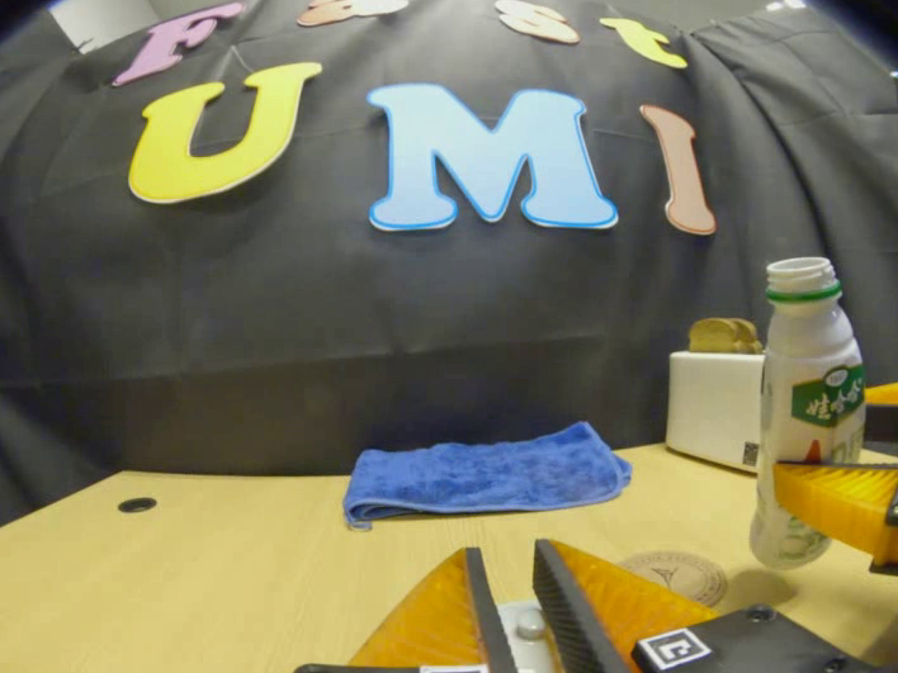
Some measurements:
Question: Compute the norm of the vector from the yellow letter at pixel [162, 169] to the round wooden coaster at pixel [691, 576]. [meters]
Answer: The straight-line distance between the yellow letter at pixel [162, 169] and the round wooden coaster at pixel [691, 576] is 0.894 m.

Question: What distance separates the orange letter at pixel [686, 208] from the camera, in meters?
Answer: The range from the camera to the orange letter at pixel [686, 208] is 0.570 m.

